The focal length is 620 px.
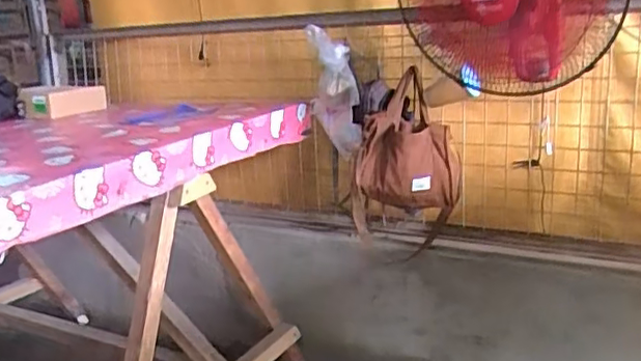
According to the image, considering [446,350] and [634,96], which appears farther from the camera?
[446,350]

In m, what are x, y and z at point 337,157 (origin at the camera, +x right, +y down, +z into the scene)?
(0.050, -0.068, 1.821)

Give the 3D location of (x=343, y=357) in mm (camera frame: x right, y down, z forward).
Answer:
(69, 525, 1854)

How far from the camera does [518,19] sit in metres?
1.30

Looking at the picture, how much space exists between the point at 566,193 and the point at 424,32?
0.53 meters

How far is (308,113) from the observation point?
179.2 cm

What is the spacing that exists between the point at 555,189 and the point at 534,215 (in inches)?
3.31

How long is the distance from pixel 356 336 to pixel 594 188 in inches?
30.40

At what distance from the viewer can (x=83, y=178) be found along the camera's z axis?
1.05m

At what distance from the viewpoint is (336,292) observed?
1.78 meters

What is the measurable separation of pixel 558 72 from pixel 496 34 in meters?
0.16

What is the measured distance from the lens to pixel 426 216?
162.4cm

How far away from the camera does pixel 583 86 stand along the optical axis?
145.4 centimetres

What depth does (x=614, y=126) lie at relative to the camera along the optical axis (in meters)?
1.45

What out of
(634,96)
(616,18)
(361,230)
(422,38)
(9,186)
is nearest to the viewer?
(9,186)

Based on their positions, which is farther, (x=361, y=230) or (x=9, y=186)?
(x=361, y=230)

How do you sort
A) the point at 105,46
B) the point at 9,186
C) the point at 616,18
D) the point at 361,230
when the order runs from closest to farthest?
the point at 9,186 → the point at 616,18 → the point at 361,230 → the point at 105,46

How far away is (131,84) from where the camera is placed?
2.15m

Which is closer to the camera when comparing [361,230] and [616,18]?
[616,18]

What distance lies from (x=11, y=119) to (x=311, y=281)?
0.96 meters

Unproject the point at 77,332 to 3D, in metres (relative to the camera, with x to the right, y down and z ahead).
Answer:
(-0.723, 0.452, 1.858)

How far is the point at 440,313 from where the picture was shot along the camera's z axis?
5.504 ft

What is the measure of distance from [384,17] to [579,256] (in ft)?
2.52
